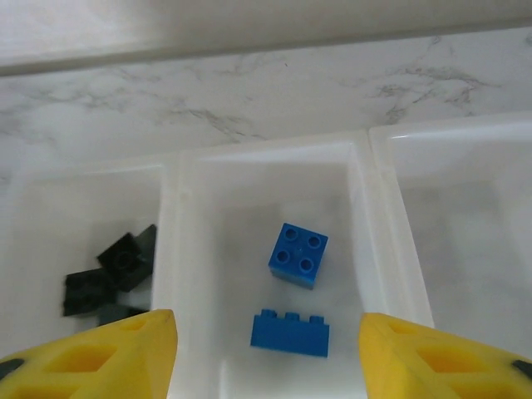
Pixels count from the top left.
Operator: If the marble @ (117, 111) and the blue lego @ (287, 334) traded places, would the marble @ (117, 111) then be on the left or right of the blue lego @ (287, 334) in the photo?
Robot: right
Operator: From the camera's view, the marble @ (117, 111) is not on which side of the blue lego @ (287, 334): left or right?
Robot: right
Operator: Suppose scene points in front of the lens get negative z values. Which object's z is the maximum of the two, the marble @ (117, 111) or the blue lego @ (287, 334)?
Robot: the blue lego
